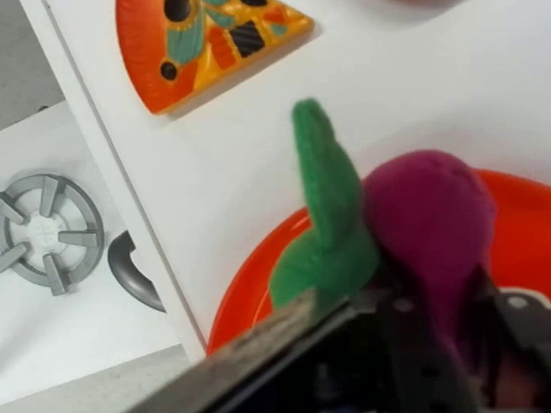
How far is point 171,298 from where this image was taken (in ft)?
0.839

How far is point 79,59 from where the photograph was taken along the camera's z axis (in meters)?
0.245

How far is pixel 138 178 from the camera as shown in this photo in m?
0.250

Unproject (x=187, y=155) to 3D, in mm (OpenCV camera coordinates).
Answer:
(-35, -20, 243)

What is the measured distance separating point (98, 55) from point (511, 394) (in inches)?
7.88

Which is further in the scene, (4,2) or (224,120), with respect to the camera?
(4,2)

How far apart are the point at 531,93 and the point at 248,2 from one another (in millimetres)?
106

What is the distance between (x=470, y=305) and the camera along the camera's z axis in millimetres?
136

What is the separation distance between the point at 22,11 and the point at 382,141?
1.133m

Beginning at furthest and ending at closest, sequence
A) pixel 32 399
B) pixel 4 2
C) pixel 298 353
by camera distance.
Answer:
1. pixel 32 399
2. pixel 4 2
3. pixel 298 353

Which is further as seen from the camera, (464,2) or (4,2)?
(4,2)

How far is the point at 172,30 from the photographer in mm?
218

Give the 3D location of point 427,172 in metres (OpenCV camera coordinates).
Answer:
(0.040, -0.009, 0.152)

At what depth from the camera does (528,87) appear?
207 millimetres

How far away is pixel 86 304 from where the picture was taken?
2.361 feet

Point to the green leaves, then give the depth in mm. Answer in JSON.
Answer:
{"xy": [328, 258], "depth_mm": 144}

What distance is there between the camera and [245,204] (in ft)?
0.790

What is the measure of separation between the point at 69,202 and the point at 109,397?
747mm
